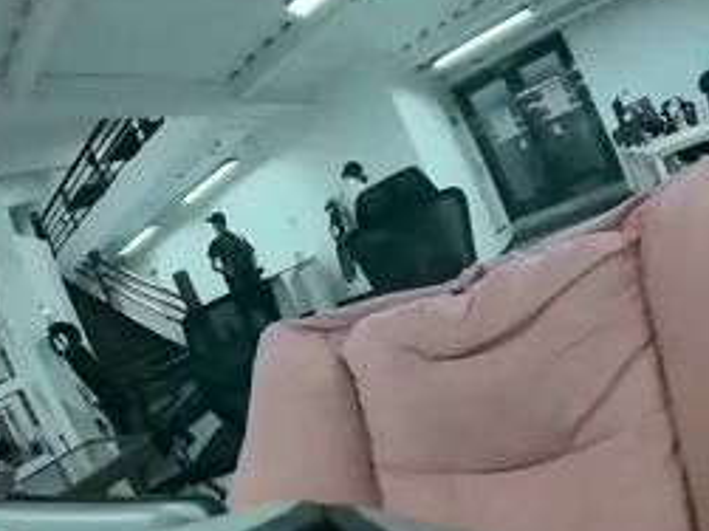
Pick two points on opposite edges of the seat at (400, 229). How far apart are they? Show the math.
Physical span ≈ 51.0 cm
Edge pixels: (353, 237), (470, 218)
Span in the image = √((470 - 353)² + (237 - 218)²) = 119 px
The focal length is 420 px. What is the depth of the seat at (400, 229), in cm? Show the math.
Distance = focal length × physical span / span in the image = 420 × 51.0 / 119 = 180.0 cm
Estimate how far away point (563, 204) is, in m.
5.18
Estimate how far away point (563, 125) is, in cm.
490.8
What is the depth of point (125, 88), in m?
3.18
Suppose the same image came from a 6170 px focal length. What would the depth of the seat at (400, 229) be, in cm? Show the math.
Distance = focal length × physical span / span in the image = 6170 × 51.0 / 119 = 2644.3 cm
